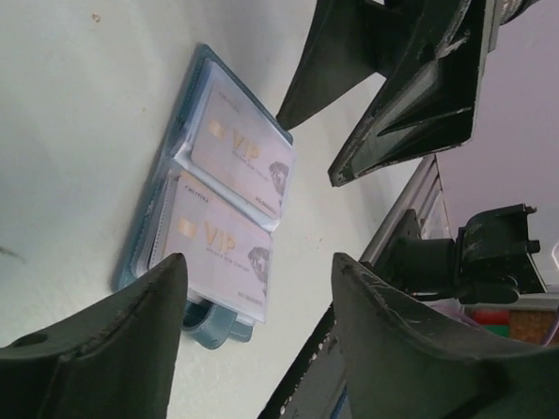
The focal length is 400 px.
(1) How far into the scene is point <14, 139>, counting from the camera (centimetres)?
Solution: It's about 15.3 centimetres away.
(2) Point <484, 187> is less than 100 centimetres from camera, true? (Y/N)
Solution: Y
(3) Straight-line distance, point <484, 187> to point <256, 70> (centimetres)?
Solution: It comes to 56.4 centimetres.
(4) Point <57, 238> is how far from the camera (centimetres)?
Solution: The depth is 16.3 centimetres.
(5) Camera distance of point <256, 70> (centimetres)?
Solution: Maybe 29.6 centimetres.
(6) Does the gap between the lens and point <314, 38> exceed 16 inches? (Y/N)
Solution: N
